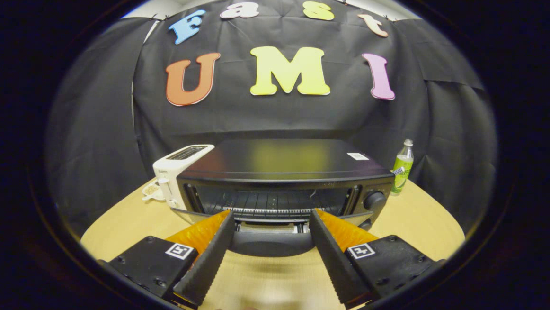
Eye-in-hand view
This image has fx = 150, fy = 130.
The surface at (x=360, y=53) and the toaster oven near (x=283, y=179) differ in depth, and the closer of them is the toaster oven near (x=283, y=179).
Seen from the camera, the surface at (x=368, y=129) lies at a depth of 61.3 centimeters.
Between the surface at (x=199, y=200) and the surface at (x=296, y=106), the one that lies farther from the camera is the surface at (x=296, y=106).
